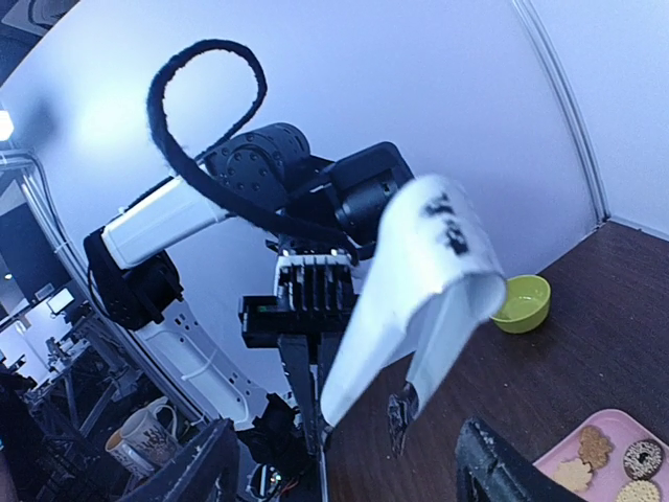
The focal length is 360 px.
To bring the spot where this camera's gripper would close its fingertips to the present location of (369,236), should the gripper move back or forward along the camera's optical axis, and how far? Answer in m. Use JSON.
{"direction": "forward", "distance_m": 0.177}

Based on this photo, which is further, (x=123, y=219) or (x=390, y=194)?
(x=123, y=219)

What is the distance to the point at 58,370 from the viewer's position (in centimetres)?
263.7

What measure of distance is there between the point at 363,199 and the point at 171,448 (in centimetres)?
73.2

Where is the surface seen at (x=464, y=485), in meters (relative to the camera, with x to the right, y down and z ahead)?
(0.035, 0.066, 0.079)

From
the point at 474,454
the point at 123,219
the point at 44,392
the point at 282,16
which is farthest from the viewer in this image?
the point at 44,392

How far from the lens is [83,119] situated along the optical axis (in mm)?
521

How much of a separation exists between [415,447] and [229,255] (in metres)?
0.449

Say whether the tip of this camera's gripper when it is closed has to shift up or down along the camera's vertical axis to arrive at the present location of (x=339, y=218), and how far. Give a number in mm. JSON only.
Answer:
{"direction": "up", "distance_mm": 77}

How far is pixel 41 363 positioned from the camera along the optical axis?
103.04 inches

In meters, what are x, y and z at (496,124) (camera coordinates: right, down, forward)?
(0.289, -0.229, 0.588)

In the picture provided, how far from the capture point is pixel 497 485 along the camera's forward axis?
61 millimetres

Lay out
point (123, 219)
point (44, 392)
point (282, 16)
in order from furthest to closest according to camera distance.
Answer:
point (44, 392) → point (282, 16) → point (123, 219)

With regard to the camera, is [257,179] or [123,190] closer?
[257,179]

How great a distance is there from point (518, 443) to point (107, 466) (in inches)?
131.74

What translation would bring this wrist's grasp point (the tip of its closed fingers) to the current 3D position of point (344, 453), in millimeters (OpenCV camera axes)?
(6, 268, 404)

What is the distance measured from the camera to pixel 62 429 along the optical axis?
2.310 metres

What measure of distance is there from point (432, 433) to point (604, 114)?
2.061ft

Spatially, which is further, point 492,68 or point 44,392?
point 44,392

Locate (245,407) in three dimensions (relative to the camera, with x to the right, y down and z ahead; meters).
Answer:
(-0.126, 0.212, 0.430)

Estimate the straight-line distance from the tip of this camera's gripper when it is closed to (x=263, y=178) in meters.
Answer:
0.207

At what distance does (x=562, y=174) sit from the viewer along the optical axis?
622mm

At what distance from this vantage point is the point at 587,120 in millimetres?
555

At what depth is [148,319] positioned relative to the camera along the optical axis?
371mm

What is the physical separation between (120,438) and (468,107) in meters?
0.992

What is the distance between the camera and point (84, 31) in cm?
47.1

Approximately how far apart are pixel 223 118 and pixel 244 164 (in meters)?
0.350
